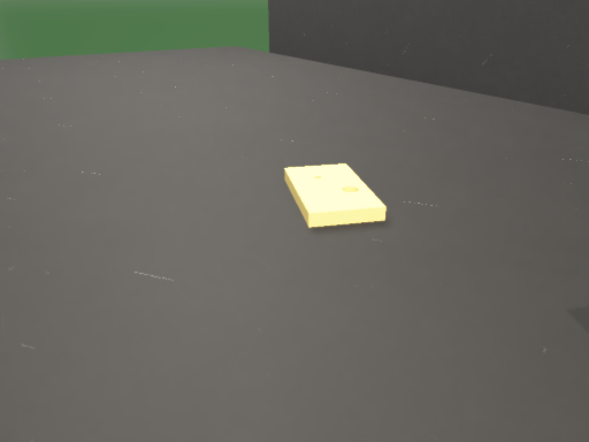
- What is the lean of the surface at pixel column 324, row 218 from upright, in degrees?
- about 2 degrees
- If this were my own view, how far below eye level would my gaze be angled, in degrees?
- about 25 degrees
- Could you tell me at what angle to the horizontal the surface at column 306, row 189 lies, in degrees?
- about 0 degrees
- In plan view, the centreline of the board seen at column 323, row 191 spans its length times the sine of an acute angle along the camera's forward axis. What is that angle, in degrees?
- about 79 degrees
